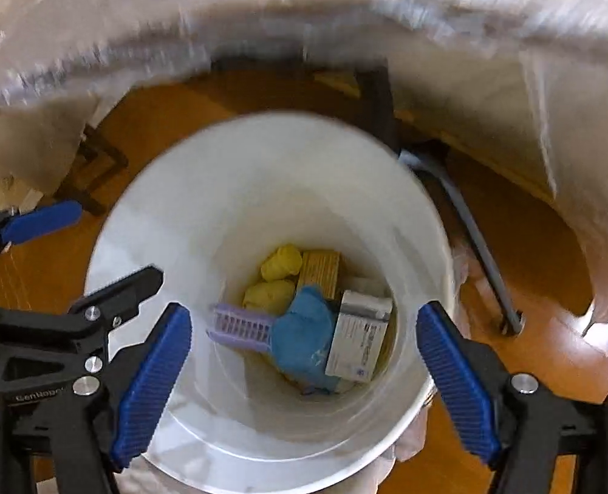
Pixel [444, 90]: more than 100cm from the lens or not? no
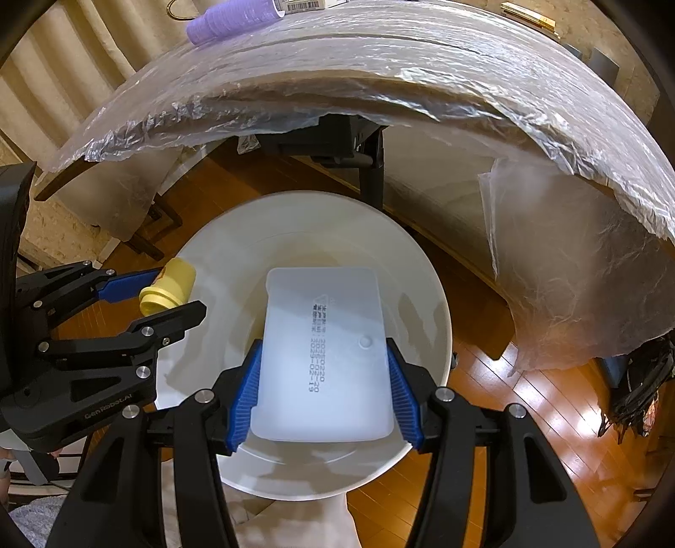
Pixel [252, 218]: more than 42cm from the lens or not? no
